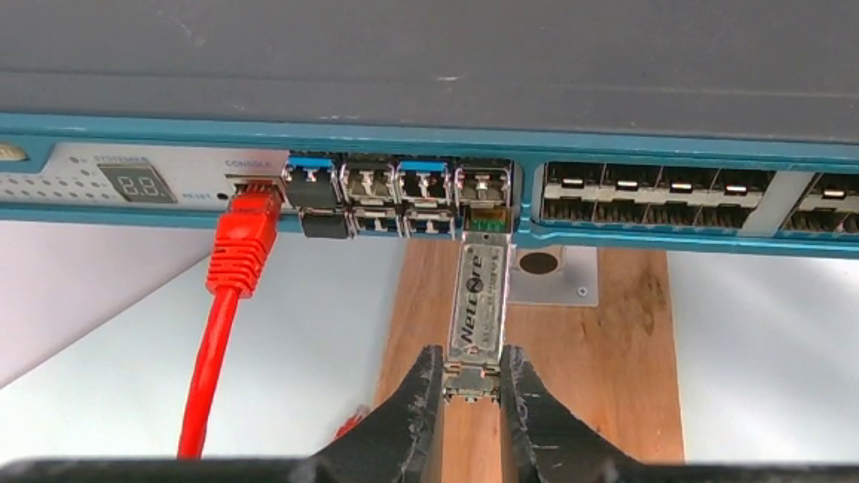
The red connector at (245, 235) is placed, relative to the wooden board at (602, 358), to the left in this shot.
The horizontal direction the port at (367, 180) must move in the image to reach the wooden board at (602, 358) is right.
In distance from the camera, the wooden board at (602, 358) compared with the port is farther.
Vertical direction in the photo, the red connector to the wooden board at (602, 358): down.
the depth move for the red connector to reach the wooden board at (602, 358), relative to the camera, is farther
